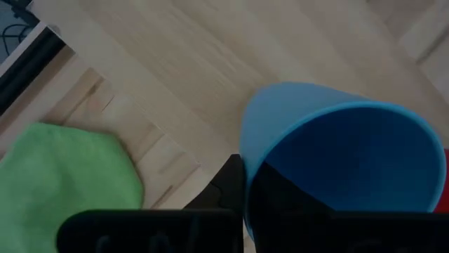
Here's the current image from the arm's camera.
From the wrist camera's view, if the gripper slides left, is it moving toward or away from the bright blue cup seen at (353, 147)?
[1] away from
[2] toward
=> [1] away from
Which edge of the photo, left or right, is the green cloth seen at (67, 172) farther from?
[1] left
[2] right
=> [2] right
